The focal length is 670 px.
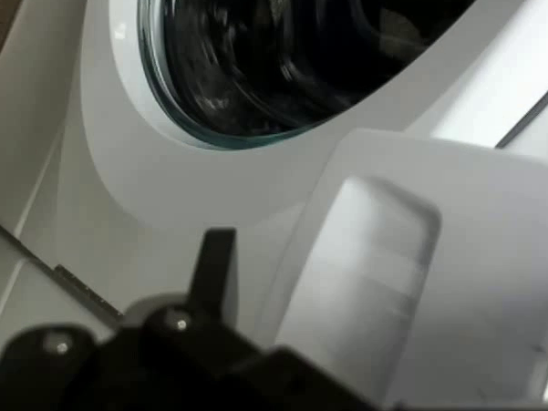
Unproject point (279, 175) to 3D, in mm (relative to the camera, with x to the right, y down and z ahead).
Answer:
(3, -17, 366)

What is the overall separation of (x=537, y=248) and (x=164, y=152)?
358 millimetres

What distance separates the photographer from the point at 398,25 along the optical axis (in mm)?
616

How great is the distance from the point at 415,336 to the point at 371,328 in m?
0.02

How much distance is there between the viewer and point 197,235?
40.8cm

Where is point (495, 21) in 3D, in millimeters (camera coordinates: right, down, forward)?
(94, -78, 279)

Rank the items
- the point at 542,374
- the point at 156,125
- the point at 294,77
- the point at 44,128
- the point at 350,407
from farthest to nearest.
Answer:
the point at 44,128, the point at 294,77, the point at 156,125, the point at 542,374, the point at 350,407

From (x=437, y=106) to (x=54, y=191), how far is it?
1.613 ft

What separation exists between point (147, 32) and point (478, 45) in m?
0.40

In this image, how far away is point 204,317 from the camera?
0.12 meters

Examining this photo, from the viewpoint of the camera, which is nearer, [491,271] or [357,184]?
[491,271]

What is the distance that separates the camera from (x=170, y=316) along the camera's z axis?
0.12m

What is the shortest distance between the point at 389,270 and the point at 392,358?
2.4 centimetres

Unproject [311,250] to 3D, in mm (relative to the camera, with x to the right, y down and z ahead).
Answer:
(11, 13, 196)

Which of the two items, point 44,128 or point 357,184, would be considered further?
point 44,128

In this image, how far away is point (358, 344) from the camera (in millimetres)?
183

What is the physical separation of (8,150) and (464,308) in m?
0.76

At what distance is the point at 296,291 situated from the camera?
0.19m

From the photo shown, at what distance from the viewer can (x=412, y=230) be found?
0.18 metres

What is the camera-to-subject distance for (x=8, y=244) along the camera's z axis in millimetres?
750

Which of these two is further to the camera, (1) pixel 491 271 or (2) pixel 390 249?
(2) pixel 390 249

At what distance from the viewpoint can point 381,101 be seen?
1.050 feet

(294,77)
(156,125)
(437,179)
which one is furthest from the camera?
(294,77)
